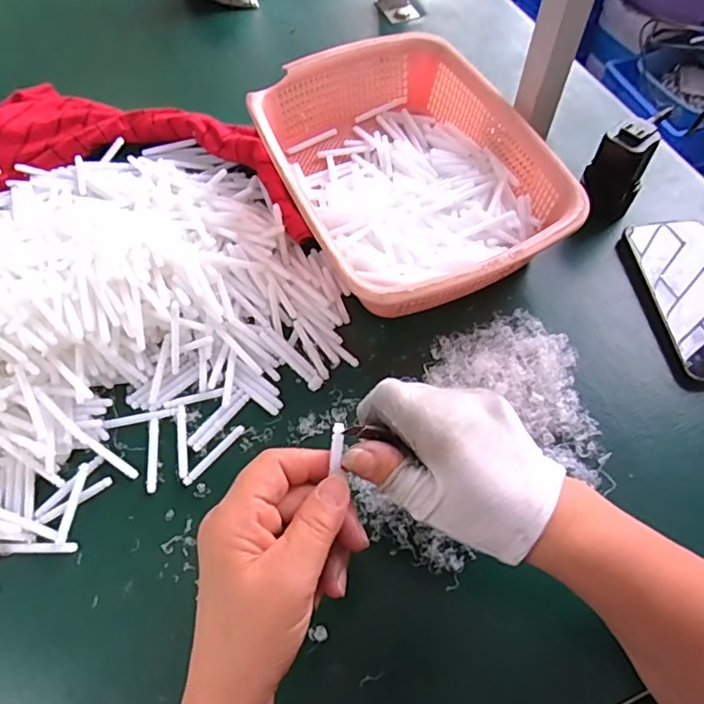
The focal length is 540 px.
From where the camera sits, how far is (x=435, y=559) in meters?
0.37

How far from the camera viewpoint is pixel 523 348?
434 millimetres

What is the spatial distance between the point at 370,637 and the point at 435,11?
72.6cm

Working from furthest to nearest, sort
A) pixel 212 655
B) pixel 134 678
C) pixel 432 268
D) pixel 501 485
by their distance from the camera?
pixel 432 268
pixel 134 678
pixel 501 485
pixel 212 655

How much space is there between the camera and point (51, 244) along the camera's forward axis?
0.47 meters

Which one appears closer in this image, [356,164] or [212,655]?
[212,655]

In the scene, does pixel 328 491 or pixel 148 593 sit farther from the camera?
pixel 148 593

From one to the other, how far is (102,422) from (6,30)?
2.042 feet

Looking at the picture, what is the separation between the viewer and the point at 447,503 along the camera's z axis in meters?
0.28

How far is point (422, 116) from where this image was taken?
1.902ft

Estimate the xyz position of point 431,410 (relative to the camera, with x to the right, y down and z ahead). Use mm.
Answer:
(43, 32, 294)

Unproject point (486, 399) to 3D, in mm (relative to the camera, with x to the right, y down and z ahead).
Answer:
(77, 27, 308)

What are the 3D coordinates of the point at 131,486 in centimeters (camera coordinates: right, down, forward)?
(-16.5, 10.1, 40.2)

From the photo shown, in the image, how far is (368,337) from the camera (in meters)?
0.46

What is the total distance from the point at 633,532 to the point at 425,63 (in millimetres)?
476

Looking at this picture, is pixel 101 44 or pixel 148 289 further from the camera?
pixel 101 44

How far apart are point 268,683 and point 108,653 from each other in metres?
0.16

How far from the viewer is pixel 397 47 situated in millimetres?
544

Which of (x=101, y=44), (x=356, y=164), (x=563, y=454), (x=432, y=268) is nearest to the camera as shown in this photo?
(x=563, y=454)

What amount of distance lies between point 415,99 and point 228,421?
39.8 cm

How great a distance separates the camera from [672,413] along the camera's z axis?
416mm

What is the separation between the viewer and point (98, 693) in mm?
334

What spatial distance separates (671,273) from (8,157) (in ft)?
2.17
